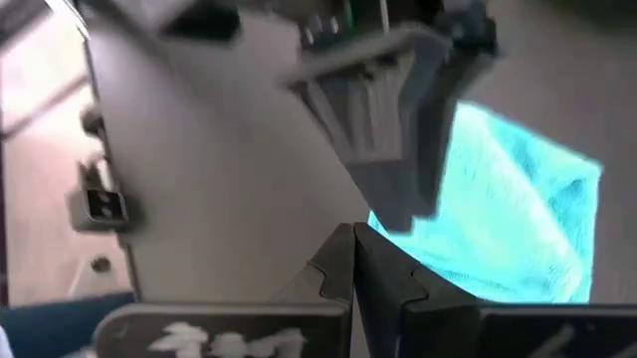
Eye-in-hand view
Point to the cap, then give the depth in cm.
I don't see the cap anywhere in the frame.
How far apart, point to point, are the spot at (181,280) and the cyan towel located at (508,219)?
That's roughly 31.0 centimeters.
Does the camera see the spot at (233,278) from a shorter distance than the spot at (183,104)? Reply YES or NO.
YES.
